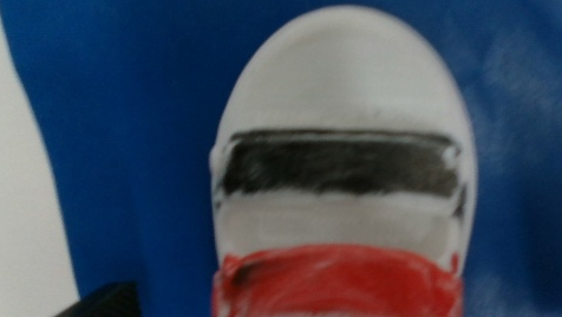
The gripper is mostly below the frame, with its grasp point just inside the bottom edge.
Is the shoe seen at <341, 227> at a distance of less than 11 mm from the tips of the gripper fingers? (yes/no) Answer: No
